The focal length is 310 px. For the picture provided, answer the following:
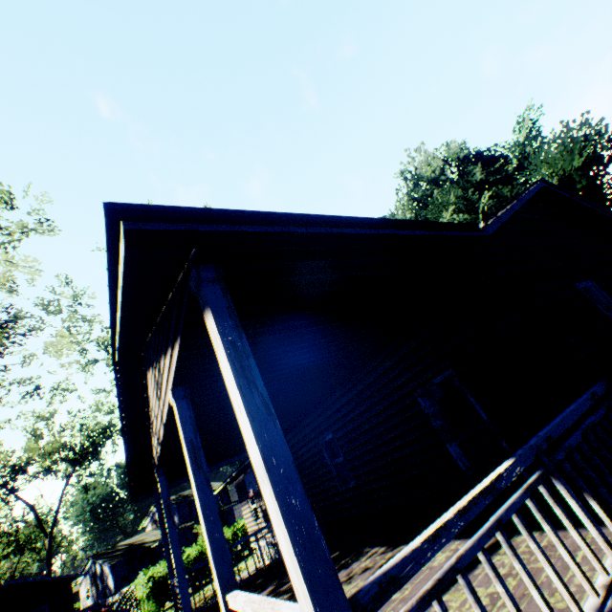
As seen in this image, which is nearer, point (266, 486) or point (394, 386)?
point (266, 486)

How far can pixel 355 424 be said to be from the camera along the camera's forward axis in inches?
350

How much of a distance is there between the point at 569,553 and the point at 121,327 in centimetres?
501

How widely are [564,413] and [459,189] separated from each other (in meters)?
35.4

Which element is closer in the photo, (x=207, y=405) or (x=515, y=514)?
(x=515, y=514)

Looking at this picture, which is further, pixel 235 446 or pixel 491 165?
pixel 491 165

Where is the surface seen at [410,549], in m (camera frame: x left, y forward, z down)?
(-0.66, 1.92, 1.53)

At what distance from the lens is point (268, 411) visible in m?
2.05

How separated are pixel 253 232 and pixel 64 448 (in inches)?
2340

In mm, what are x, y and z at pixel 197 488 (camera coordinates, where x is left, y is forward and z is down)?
(1324, 3732, 2222)

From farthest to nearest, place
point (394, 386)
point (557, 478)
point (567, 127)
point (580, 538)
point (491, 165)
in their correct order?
point (491, 165), point (567, 127), point (394, 386), point (557, 478), point (580, 538)

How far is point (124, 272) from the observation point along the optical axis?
2320 mm

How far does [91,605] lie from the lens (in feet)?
120

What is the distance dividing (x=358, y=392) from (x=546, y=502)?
4662 millimetres

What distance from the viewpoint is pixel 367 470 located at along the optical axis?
28.5ft

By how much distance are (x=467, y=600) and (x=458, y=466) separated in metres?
3.42

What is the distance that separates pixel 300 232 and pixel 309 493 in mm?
11887

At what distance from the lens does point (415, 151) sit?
35.4 meters

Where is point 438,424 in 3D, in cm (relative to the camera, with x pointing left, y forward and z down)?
(-288, 666, 257)

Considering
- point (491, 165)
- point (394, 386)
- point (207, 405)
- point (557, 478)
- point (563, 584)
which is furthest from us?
point (491, 165)

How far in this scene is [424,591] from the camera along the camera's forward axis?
72.5 inches

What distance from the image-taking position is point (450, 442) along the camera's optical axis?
21.3ft

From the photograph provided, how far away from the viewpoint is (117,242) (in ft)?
6.94
